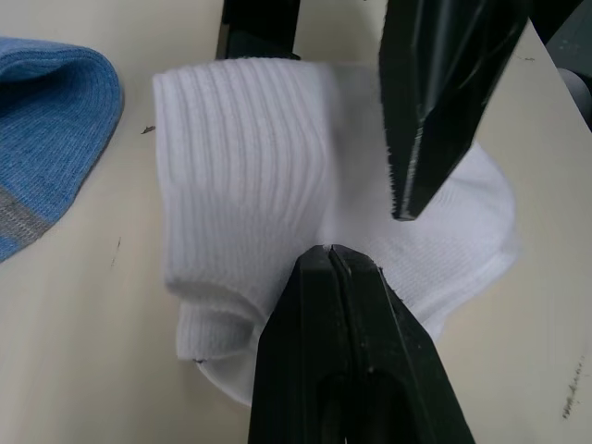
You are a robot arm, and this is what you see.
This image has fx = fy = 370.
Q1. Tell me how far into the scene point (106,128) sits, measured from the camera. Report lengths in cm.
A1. About 13.0 centimeters

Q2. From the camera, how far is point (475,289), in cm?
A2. About 9.6 centimeters

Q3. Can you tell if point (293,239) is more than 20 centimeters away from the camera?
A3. No

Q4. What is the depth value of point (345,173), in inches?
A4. About 3.8 inches

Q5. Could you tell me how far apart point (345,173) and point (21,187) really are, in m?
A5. About 0.101 meters

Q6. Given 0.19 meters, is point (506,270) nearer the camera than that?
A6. Yes

